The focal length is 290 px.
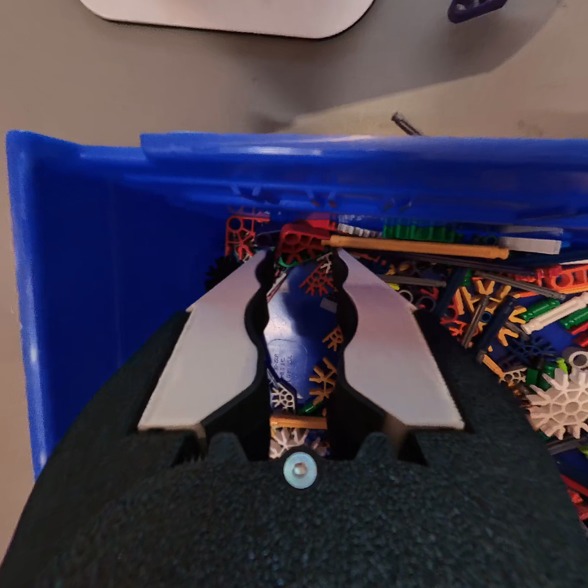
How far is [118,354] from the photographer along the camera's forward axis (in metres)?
0.105

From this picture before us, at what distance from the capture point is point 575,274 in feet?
0.454

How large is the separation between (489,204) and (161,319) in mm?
122

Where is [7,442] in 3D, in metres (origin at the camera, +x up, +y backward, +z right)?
(-0.112, -0.238, -0.217)

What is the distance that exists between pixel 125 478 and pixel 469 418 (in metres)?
0.070

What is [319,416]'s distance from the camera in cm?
17.2

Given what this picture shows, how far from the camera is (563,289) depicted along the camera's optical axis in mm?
137

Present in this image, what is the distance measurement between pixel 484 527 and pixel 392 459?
0.016 meters

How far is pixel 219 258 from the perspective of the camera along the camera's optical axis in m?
0.158

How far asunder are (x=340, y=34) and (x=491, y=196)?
0.422 ft

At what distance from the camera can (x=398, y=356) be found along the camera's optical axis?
77mm

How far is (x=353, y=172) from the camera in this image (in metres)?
0.065

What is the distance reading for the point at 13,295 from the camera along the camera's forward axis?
0.690 feet

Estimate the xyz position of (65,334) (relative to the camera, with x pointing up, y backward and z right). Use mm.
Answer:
(-11, -86, -64)

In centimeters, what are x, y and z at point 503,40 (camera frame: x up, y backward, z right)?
(11.9, -12.8, 9.8)

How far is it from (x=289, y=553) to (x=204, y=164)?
75 millimetres

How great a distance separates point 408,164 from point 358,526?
6.4cm

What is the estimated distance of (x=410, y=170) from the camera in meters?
0.060
